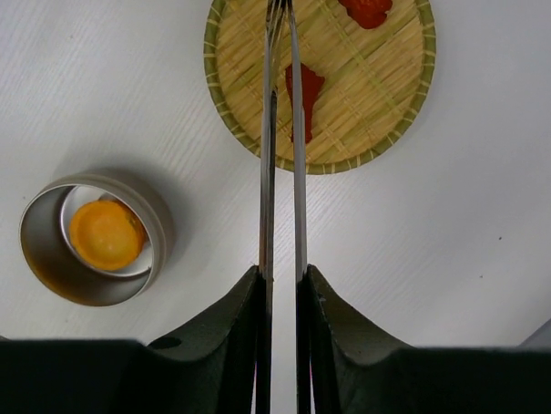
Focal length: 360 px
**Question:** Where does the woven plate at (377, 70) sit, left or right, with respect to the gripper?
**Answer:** Right for the woven plate at (377, 70).

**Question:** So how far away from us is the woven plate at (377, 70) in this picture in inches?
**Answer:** The woven plate at (377, 70) sits about 11.2 inches away.

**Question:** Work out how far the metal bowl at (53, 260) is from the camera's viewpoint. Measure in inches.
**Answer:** It's about 12.3 inches away.

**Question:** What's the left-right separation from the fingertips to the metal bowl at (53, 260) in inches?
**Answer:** My estimate is 8.1 inches left.

